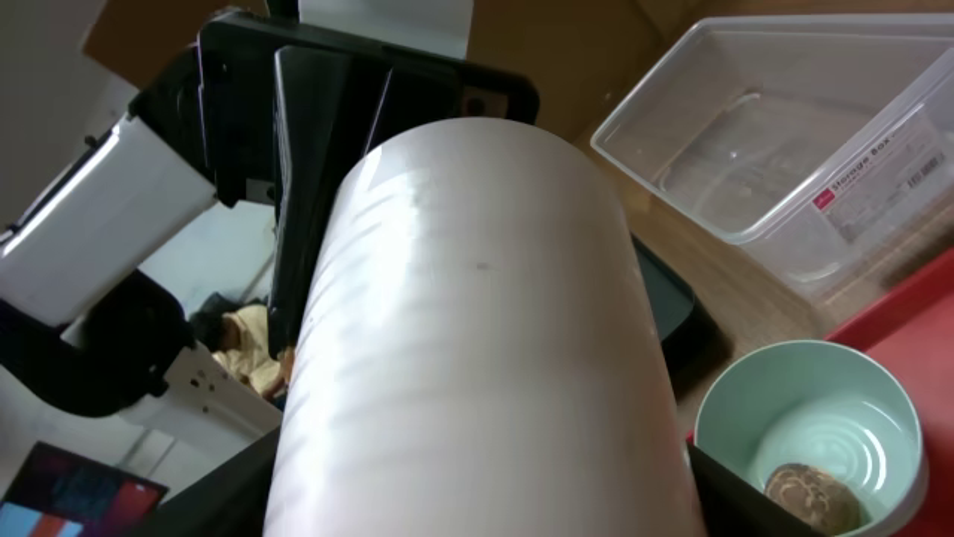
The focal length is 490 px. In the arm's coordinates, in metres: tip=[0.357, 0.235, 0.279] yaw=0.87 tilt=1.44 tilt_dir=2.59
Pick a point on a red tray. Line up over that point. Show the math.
Red tray: at (902, 330)
Going straight down, the gripper lands: below the picture
Offset right in the picture ≈ 0.092 m
Offset up in the picture ≈ 0.169 m
Picture right, in the arm's axes = (cos(yaw), sin(yaw)) = (cos(0.87), sin(0.87)) = (0.645, 0.764)
Picture up, in the arm's axes = (-sin(yaw), cos(yaw)) = (-0.764, 0.645)
Move = offset right · picture right + offset up · picture up = 0.092 · (0.645, 0.764) + 0.169 · (-0.764, 0.645) = (-0.070, 0.179) m
Target = tip + move = (0.357, 0.235) + (-0.070, 0.179) = (0.287, 0.414) m
Length of the move = √((-0.070)² + 0.179²) = 0.192 m
Lined up before the move (within 0.02 m)? 0.192 ≥ 0.02, so no
